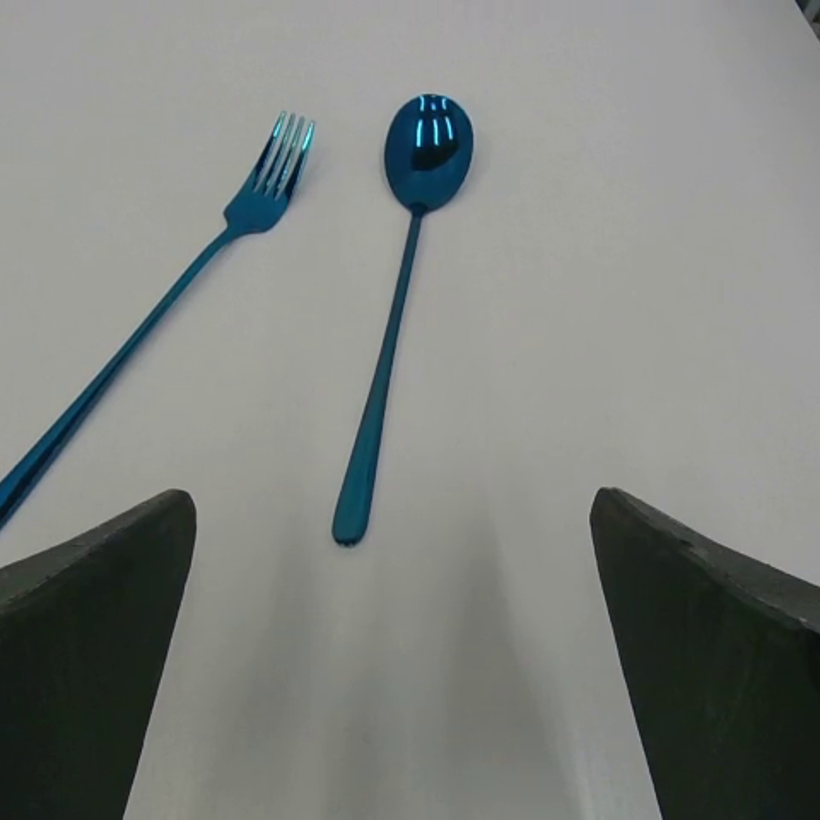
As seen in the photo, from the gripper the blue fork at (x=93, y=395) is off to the left.
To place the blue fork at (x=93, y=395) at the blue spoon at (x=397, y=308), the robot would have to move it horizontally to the right in the image.
